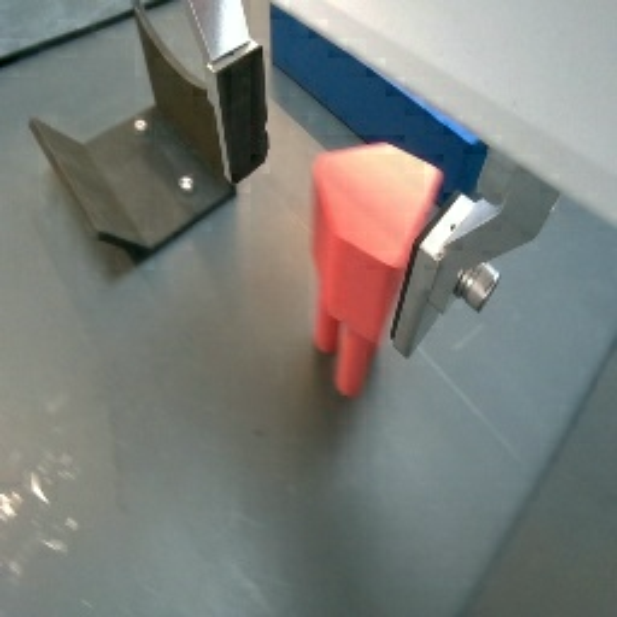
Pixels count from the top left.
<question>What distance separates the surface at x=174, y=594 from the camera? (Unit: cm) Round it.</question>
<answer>18</answer>
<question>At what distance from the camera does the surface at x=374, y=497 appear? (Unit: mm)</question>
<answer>201</answer>
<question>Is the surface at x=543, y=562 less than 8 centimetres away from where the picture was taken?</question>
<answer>no</answer>
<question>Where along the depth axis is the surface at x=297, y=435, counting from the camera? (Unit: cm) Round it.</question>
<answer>22</answer>
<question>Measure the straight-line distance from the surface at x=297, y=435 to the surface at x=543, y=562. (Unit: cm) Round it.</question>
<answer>13</answer>
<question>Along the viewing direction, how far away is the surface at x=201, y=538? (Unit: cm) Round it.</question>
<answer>19</answer>
